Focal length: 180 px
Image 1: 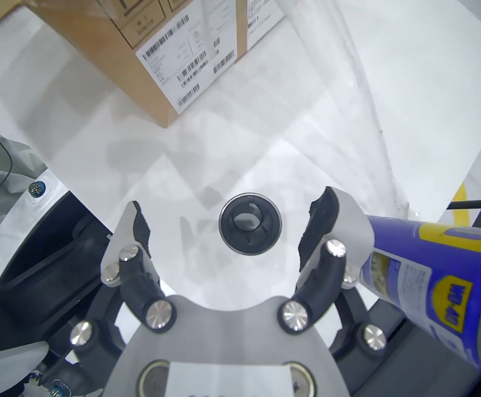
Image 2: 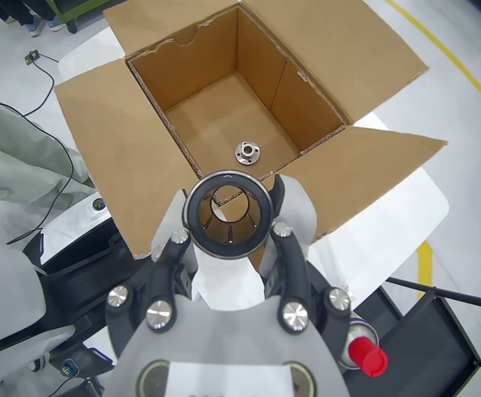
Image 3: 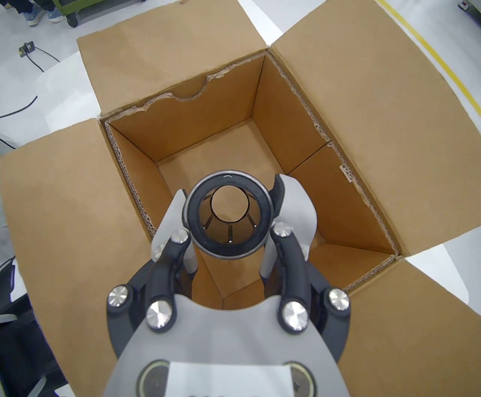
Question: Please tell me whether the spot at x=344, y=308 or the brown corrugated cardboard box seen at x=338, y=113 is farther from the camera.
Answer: brown corrugated cardboard box seen at x=338, y=113

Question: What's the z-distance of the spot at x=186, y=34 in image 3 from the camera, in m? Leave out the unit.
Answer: 0.222

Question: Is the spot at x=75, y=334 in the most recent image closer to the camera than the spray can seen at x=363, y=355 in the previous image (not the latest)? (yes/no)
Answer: yes

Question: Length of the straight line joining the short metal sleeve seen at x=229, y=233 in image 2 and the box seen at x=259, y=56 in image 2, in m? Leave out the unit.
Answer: 0.379

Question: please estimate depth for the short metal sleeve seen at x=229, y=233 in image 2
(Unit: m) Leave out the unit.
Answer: 0.121

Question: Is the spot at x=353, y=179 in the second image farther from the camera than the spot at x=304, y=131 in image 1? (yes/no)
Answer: no

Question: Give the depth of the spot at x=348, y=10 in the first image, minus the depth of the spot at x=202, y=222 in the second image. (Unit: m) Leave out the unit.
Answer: 0.111

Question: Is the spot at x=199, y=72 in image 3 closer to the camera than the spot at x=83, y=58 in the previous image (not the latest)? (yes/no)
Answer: yes

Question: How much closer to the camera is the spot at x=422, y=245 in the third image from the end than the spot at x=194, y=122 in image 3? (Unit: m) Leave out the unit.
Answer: 0.202

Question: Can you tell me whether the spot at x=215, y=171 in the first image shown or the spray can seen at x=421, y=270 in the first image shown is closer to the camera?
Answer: spray can seen at x=421, y=270 in the first image shown

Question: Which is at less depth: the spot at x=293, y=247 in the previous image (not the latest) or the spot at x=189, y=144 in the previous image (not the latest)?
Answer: spot at x=293, y=247 in the previous image (not the latest)

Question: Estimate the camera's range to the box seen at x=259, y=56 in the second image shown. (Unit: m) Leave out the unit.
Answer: 0.345

